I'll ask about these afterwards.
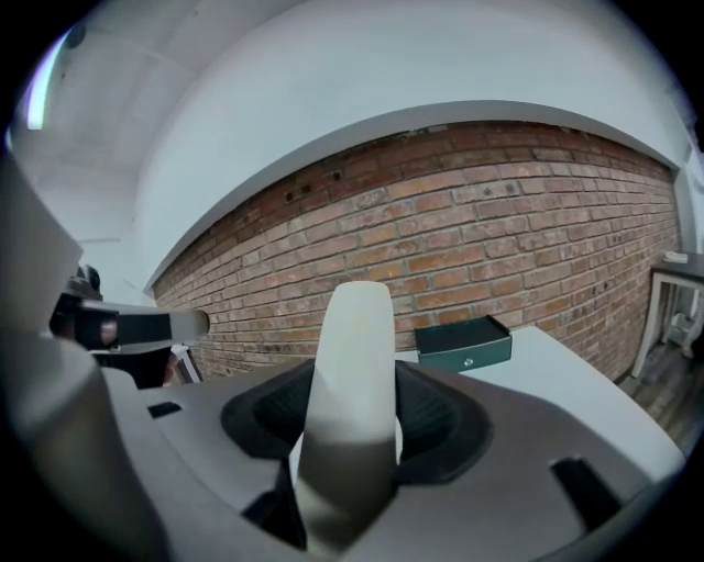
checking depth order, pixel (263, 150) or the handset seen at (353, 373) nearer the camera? handset seen at (353, 373)
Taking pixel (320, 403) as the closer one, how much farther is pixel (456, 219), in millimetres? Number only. 355
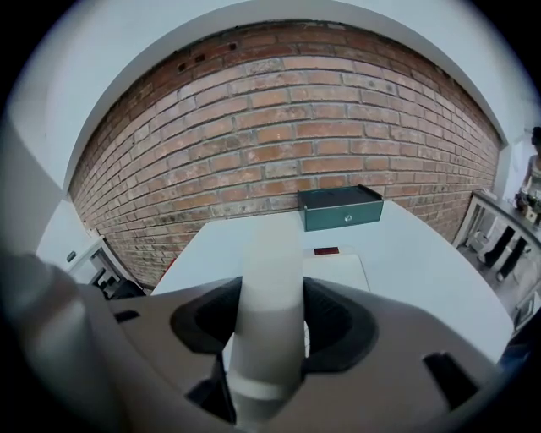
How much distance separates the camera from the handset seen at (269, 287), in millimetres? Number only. 81
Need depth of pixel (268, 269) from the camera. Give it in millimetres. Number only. 92
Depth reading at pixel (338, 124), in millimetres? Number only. 337
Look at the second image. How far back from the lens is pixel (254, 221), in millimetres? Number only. 463
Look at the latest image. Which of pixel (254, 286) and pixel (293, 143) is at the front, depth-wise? pixel (254, 286)
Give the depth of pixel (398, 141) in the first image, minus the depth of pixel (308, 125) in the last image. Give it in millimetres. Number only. 89
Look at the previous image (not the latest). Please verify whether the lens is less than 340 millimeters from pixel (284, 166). no
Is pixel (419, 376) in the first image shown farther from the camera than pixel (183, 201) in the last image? no
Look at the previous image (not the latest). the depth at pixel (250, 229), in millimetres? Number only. 638
